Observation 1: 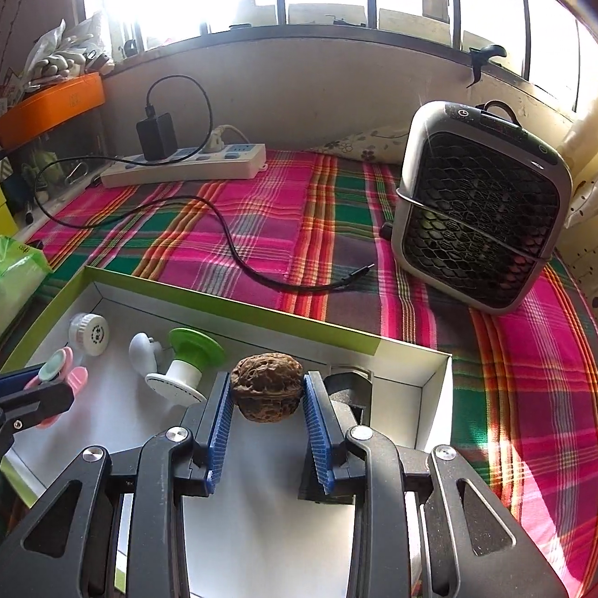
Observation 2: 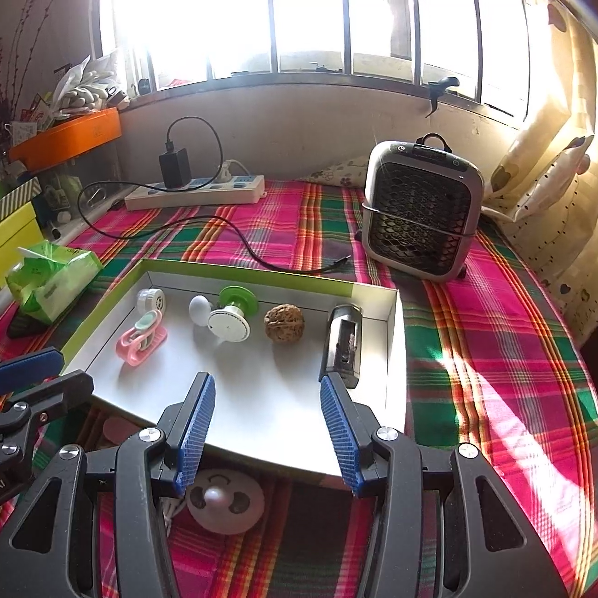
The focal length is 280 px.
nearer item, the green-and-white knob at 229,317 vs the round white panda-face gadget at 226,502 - the round white panda-face gadget
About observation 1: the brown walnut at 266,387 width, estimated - 1.1 inches
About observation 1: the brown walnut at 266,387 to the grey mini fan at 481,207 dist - 6.2 inches
